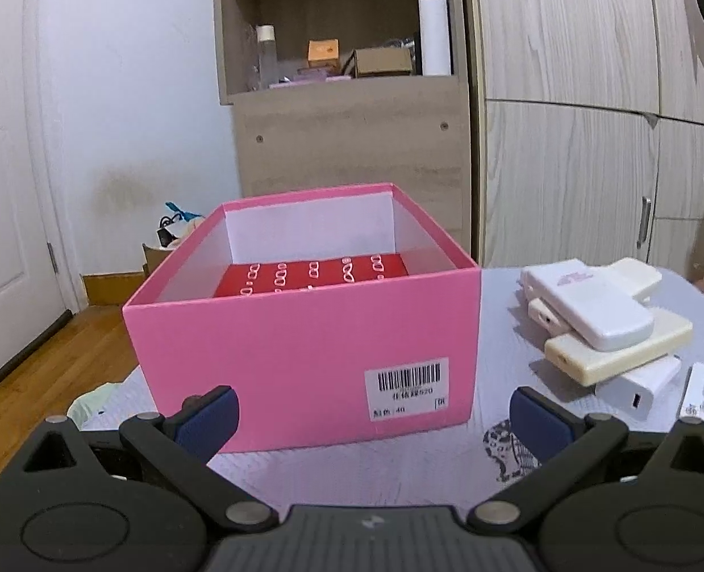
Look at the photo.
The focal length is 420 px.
Q1. Tell me the distance between the camera and pixel <694, 73>. Use cm. Round it.
A1. 57 centimeters

Q2. What depth would a depth sensor at the camera report for pixel <167, 147> (cm)? Round it.
A2. 119 centimeters

Q3. What is the distance between the camera and pixel <169, 509> (cm)? Round it.
A3. 6 centimeters

